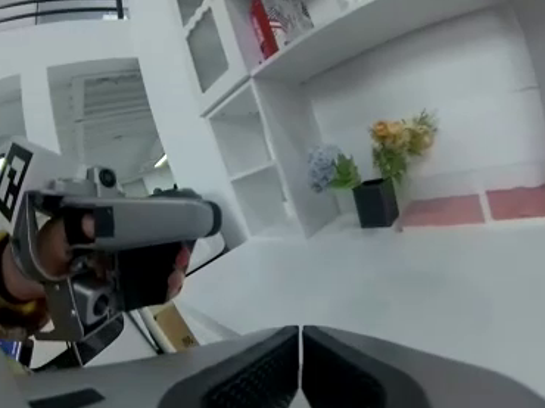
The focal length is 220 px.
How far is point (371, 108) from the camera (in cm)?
63.0
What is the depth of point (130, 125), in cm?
273.8
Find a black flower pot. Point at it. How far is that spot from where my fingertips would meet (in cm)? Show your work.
Where the fingertips would meet: pixel (292, 317), depth ≈ 10.7 cm
Black flower pot: pixel (374, 196), depth ≈ 54.5 cm
Forward = object depth - fingertip depth = 54.5 - 10.7 = 43.8 cm
Right of the fingertips ≈ 18.0 cm
Down from the fingertips ≈ -9.5 cm
Distance = sqrt(forward^2 + right^2 + down^2) = sqrt(43.8^2 + 18.0^2 + (-9.5)^2) = 48.3 cm
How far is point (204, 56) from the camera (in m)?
0.614
